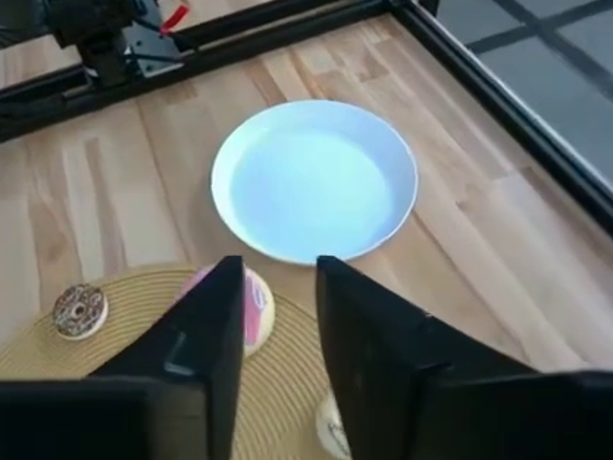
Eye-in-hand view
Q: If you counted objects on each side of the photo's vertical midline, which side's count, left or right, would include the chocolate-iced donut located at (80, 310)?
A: Left.
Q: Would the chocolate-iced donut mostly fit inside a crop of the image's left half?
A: Yes.
